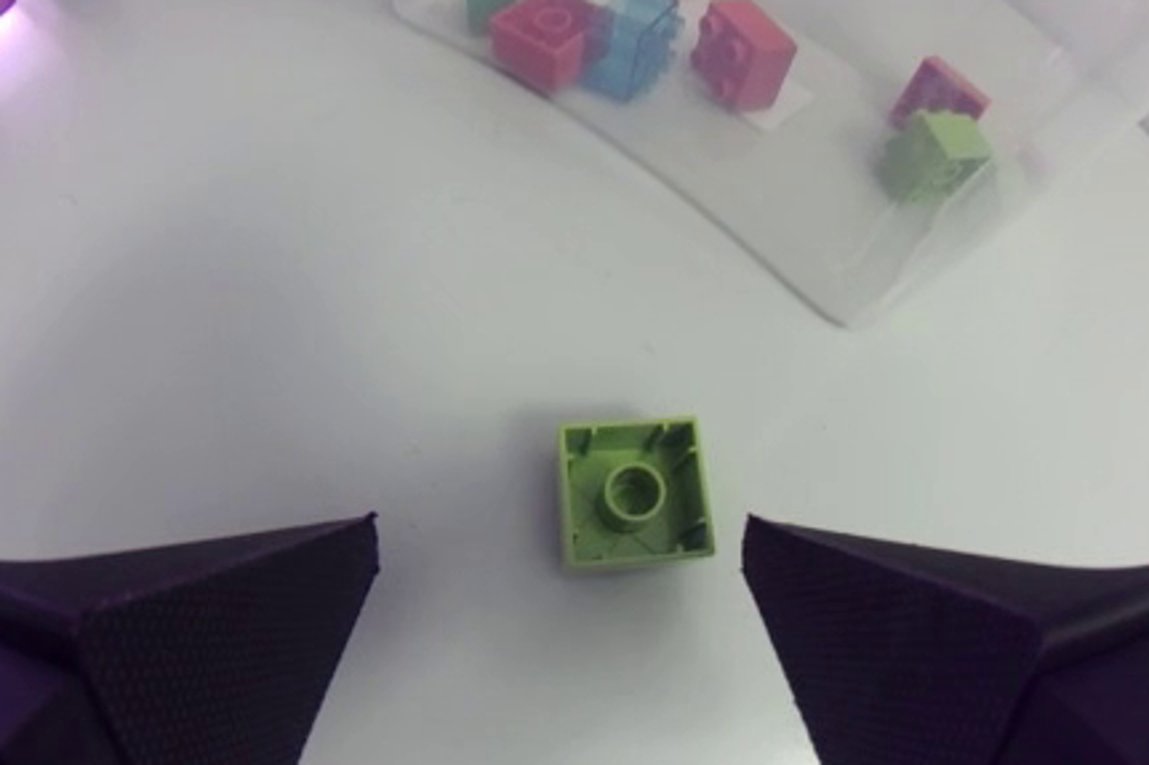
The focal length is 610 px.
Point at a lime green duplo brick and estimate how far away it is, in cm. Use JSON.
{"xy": [630, 462], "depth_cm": 12.8}
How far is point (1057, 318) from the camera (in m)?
0.18
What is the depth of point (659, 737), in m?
0.12
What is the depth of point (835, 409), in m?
0.16
